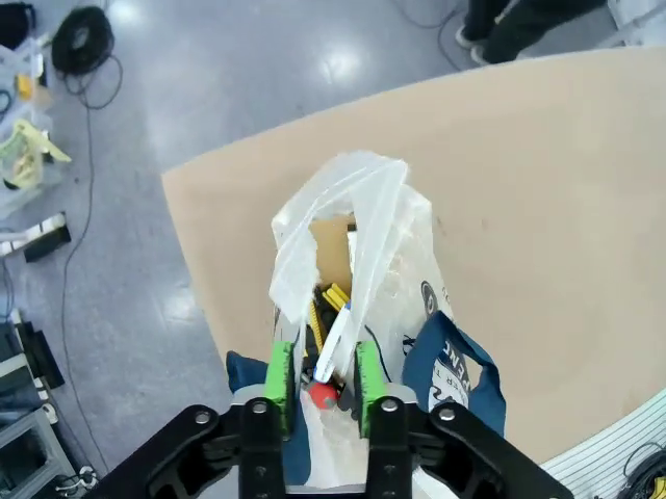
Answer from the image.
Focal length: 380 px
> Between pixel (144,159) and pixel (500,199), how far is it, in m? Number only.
1.330
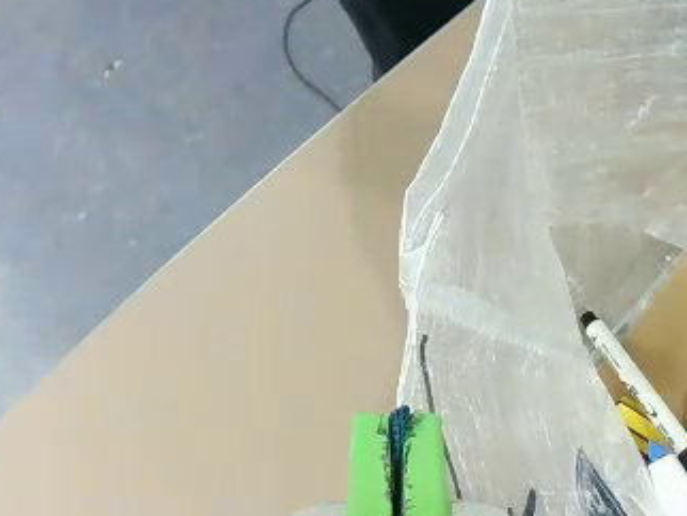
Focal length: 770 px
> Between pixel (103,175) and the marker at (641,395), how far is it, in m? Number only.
1.415
